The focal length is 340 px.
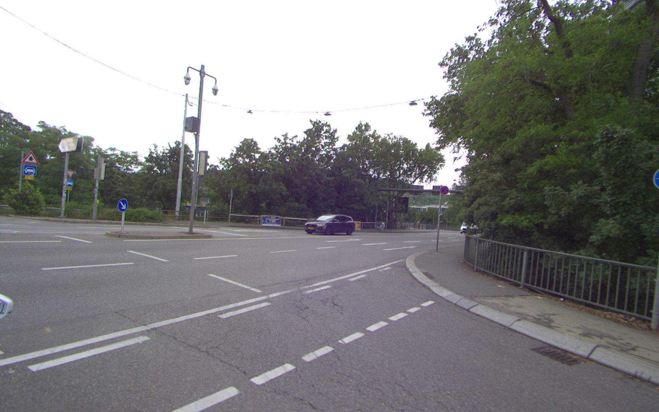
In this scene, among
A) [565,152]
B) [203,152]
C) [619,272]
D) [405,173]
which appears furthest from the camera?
[405,173]

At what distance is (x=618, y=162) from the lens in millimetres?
6976

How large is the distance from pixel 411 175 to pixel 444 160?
5.82 meters

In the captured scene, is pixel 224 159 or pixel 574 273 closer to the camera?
pixel 574 273

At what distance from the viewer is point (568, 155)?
894 cm

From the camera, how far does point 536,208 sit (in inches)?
431

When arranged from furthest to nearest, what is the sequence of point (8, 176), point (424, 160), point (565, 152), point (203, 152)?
point (424, 160) > point (8, 176) > point (203, 152) > point (565, 152)

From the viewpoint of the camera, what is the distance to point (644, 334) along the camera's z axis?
5447 mm

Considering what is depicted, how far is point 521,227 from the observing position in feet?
28.7

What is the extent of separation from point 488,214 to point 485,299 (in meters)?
3.44

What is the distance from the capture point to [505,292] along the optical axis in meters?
7.51

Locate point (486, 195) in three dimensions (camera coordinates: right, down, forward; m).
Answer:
(4.92, -0.59, 10.71)

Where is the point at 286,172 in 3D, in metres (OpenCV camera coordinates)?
(-5.26, -4.92, 40.31)

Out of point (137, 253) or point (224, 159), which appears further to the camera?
point (224, 159)

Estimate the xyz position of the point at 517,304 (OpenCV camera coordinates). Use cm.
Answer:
(359, 166, 654)

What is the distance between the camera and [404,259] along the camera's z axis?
12.7 metres

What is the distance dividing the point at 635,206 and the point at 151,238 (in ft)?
41.6

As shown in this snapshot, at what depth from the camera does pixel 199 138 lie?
13.0 meters

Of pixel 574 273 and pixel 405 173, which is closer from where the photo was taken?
pixel 574 273

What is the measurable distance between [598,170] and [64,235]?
14979 millimetres

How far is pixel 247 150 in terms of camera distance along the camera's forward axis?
3708cm

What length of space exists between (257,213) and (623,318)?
33.6 m

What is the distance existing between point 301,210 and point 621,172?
1272 inches
